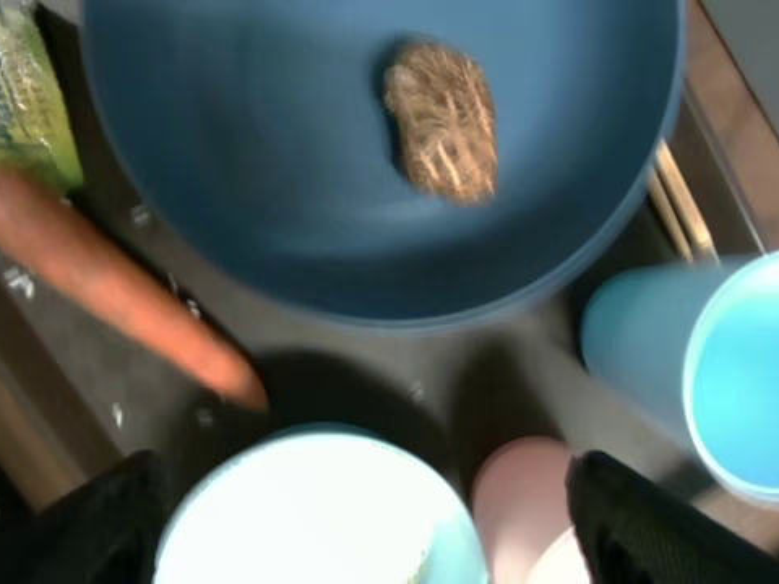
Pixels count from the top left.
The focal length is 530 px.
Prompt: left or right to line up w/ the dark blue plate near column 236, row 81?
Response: To bring the tool in line with the dark blue plate near column 236, row 81, nudge it left.

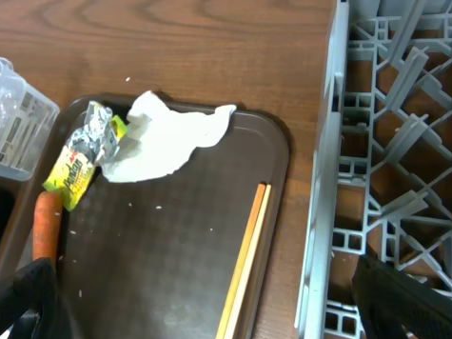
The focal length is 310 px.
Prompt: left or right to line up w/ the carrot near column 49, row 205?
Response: To bring the tool in line with the carrot near column 49, row 205, nudge it left.

